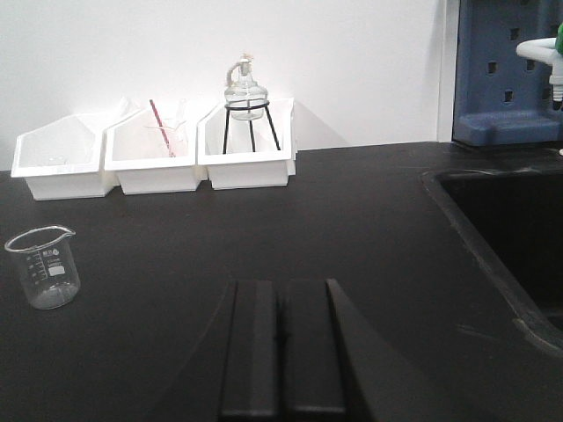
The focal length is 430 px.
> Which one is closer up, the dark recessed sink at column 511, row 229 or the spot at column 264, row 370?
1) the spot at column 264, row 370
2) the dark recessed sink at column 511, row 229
1
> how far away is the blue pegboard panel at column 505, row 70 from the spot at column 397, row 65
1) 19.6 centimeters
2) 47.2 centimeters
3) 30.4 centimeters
1
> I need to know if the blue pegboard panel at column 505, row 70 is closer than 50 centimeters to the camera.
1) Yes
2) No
2
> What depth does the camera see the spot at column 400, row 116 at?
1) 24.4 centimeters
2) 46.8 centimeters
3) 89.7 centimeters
3
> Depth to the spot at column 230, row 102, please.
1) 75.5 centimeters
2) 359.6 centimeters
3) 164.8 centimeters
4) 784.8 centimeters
1
